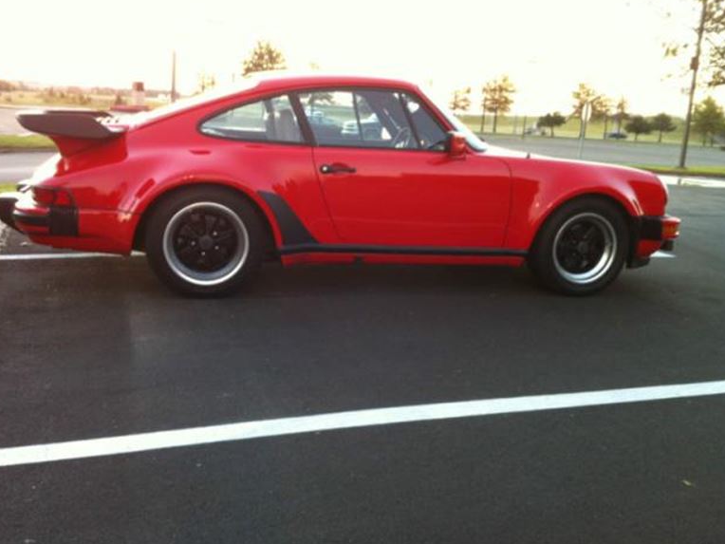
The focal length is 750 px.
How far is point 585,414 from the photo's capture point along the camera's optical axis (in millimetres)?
3306

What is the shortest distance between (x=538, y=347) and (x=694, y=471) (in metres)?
1.51

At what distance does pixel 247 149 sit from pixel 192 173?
1.28 feet

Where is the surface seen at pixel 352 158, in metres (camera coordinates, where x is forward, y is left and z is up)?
(4.91, 0.07, 0.75)

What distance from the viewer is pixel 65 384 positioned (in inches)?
133

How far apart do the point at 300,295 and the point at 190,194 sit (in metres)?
1.04

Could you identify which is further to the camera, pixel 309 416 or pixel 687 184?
pixel 687 184

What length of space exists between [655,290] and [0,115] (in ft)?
105

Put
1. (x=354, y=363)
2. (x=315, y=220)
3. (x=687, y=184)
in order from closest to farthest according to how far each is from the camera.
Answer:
(x=354, y=363), (x=315, y=220), (x=687, y=184)

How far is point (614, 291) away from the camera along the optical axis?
576 centimetres

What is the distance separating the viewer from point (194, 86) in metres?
56.0

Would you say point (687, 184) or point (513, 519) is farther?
point (687, 184)

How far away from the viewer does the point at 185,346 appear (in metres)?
4.01

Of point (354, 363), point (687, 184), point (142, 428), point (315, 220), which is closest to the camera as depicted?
point (142, 428)

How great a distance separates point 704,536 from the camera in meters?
2.38

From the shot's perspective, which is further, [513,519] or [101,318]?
[101,318]

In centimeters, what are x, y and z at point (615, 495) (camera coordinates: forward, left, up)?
(262, -89, -78)

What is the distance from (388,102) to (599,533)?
3.38 metres

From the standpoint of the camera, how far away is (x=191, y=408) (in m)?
3.19

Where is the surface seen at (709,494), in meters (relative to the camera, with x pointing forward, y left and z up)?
(2.65, -1.23, -0.79)

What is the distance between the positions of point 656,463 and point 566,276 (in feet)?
8.88

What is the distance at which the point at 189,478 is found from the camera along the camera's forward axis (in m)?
2.60

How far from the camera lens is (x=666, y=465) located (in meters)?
2.85
